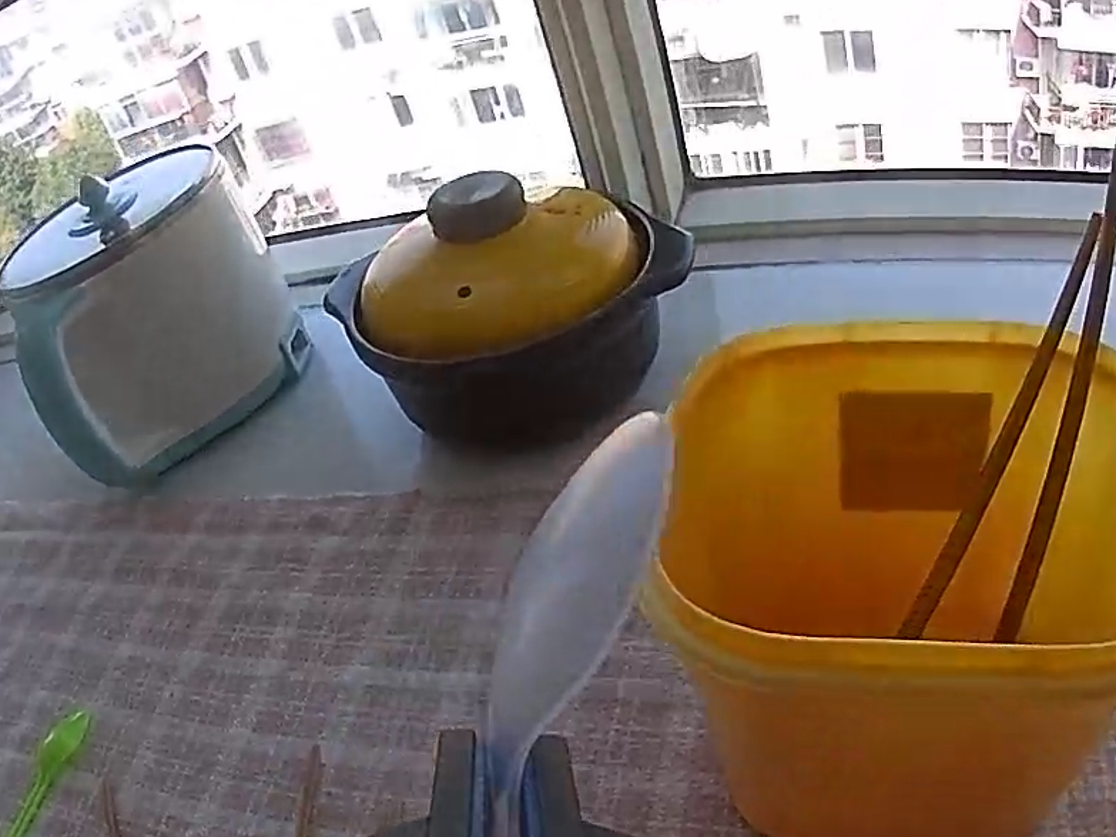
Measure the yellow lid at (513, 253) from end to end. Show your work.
Actual size ≈ 14.2 cm
Opposite edges: (359, 305), (624, 216)
Size in the image = √((624 − 359)² + (305 − 216)²) = 280 px
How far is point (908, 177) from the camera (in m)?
0.495
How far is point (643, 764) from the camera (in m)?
0.315
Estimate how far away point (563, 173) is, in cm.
57.4
